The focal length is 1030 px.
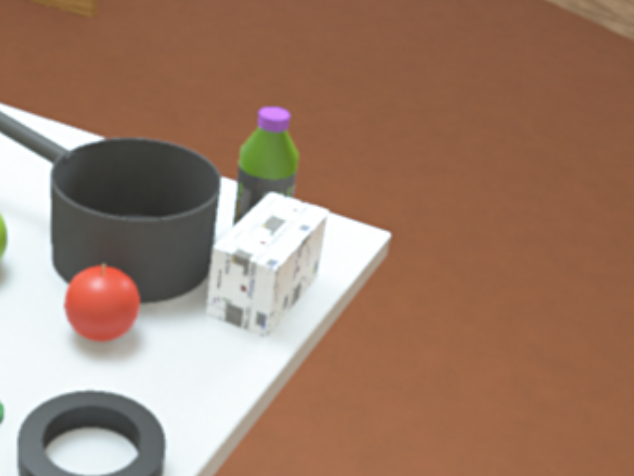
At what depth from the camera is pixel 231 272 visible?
3.084 feet

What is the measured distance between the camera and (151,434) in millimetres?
791

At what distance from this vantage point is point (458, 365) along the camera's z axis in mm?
1995

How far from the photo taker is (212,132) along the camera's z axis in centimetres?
270.4

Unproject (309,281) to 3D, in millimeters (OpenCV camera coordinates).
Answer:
(-8, 43, 1036)

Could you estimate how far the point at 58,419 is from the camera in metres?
0.795

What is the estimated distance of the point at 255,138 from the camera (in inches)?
40.92

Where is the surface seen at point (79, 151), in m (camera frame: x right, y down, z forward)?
(-0.243, -0.088, 1.030)

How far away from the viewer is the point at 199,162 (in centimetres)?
104.9

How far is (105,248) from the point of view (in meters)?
0.938

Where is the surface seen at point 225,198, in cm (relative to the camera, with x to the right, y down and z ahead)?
(-10.4, -4.6, 117.3)

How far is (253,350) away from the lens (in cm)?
94.0
